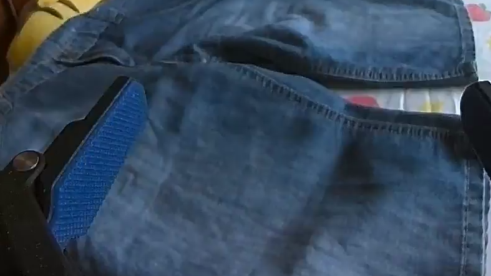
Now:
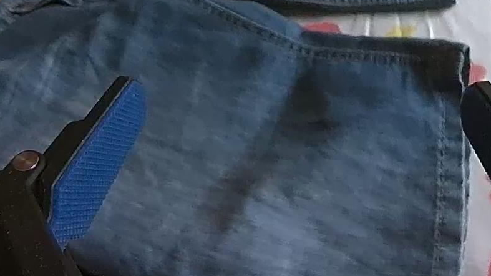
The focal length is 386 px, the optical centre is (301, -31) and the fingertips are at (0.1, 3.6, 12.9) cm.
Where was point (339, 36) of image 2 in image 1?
[378, 110]
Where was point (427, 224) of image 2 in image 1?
[454, 266]
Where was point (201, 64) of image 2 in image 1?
[256, 131]
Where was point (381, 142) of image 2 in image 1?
[417, 202]
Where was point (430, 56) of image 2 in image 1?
[458, 131]
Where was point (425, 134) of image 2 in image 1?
[453, 195]
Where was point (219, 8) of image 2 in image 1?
[273, 82]
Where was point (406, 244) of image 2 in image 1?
out of view
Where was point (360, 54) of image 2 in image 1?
[398, 127]
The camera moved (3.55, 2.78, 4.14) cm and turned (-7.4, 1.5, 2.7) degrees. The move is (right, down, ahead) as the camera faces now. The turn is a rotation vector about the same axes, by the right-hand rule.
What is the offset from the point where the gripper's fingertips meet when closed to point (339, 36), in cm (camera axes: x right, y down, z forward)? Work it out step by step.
Match in image 1: (378, 110)
Lens distortion: too large to triangulate
Depth ~ 29.0 cm
Right of the camera = (x - centre x) * depth / focal length = (339 - 301) * 29.0 / 386 = 2.9 cm
Down from the camera = (y - centre y) * depth / focal length = (36 - (-31)) * 29.0 / 386 = 5.0 cm
Offset = (right, down, depth) - fingertips = (2.9, 5.0, 29.0) - (0.1, 3.6, 12.9) = (2.8, 1.4, 16.1) cm
Is that point where the fingertips would close? no
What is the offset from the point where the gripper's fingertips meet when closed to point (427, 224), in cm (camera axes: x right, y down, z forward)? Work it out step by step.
Match in image 1: (454, 266)
Lens distortion: too large to triangulate
Depth ~ 16.0 cm
Right of the camera ~ 6.5 cm
Down from the camera ~ 13.2 cm
Offset = (right, down, depth) - fingertips = (6.5, 13.2, 16.0) - (0.1, 3.6, 12.9) = (6.4, 9.6, 3.1) cm
Is that point where the fingertips would close? no
